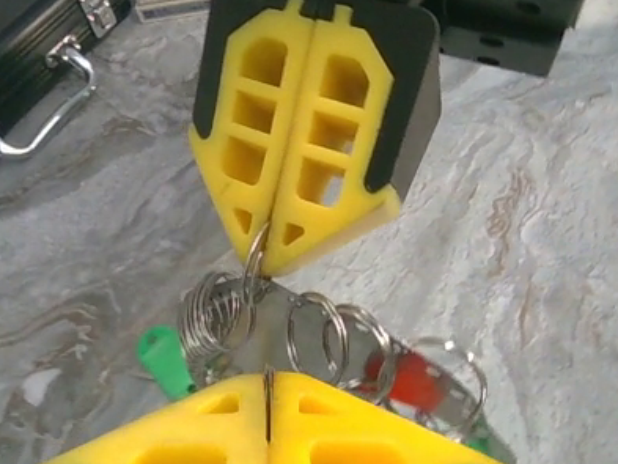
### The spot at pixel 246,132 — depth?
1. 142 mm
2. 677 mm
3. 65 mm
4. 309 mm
1

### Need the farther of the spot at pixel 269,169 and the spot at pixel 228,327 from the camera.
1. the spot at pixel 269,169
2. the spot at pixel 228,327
1

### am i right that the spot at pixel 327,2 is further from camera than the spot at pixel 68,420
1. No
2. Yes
1

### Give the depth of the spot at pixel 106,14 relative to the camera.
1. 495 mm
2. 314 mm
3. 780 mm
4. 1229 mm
1

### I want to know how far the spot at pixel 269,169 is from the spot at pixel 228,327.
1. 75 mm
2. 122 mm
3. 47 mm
3

